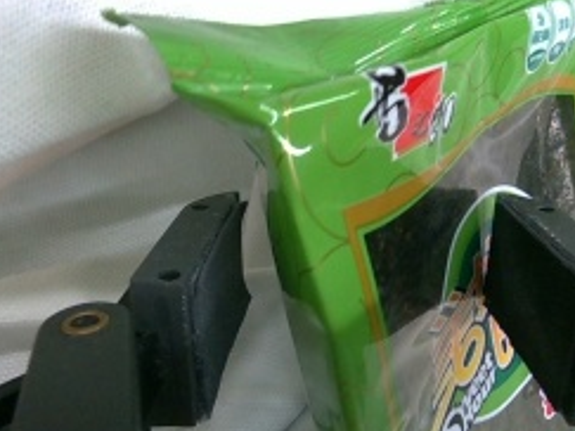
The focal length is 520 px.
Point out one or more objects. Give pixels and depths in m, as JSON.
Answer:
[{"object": "packet", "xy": [424, 259], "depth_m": 0.084}]

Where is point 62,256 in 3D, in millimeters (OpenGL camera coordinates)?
(-49, -9, -117)

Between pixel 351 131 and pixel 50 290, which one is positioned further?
pixel 50 290

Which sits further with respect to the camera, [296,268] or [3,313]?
[3,313]

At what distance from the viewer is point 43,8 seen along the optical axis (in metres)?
0.070

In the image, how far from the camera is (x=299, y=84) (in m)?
0.066

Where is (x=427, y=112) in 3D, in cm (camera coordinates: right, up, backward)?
(2.1, 1.5, -7.6)

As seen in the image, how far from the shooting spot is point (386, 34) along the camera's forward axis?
7.8 cm

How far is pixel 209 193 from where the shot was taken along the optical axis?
13.6cm

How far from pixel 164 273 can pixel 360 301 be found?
0.028 m

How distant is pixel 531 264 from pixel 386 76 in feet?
0.128

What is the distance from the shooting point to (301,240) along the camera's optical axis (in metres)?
0.066

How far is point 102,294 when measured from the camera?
0.104 meters

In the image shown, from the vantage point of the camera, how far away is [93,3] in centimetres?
7.6

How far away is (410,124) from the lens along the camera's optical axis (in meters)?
0.074

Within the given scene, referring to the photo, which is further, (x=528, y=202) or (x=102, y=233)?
(x=102, y=233)

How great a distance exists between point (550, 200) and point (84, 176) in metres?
0.106

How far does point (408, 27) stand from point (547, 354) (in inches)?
2.21
